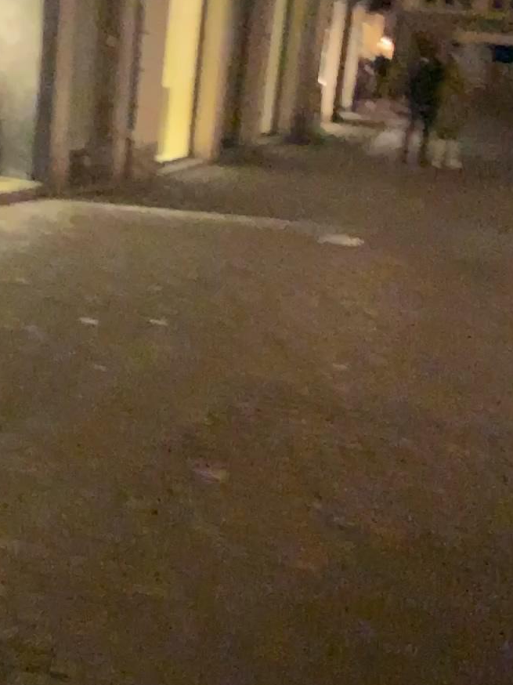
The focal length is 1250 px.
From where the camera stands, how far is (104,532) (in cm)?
373

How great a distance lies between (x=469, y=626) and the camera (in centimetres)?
336

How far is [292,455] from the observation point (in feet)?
15.4

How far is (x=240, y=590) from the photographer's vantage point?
3411 mm
